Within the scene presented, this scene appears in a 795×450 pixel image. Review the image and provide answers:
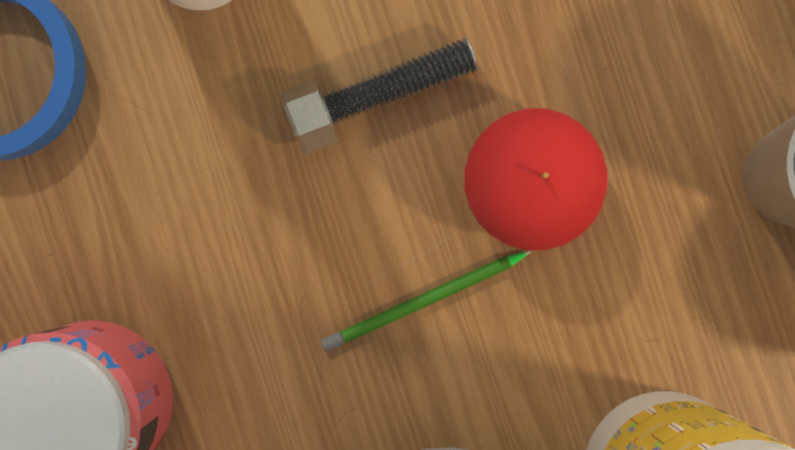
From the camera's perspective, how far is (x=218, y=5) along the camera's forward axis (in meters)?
0.645

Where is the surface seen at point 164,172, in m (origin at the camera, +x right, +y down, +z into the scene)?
(-0.126, -0.029, 0.648)

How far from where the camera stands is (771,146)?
587 millimetres

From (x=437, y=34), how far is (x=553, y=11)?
0.064 metres

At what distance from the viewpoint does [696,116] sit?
649 millimetres

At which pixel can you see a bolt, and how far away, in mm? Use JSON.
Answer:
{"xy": [322, 111], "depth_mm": 617}

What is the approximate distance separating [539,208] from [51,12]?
0.893ft

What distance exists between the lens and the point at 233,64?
0.649 metres

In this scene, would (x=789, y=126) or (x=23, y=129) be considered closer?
(x=789, y=126)

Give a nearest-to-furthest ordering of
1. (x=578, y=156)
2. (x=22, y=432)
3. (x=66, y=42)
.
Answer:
(x=22, y=432), (x=578, y=156), (x=66, y=42)

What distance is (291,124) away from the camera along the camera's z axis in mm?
619

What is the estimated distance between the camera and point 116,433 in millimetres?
539

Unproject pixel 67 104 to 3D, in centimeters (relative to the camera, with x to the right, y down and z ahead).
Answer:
(-17.2, -6.3, 62.7)

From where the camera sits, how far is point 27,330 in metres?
0.647

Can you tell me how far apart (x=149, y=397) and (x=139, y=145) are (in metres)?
0.143

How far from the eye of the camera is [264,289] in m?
0.648

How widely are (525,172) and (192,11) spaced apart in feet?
0.674
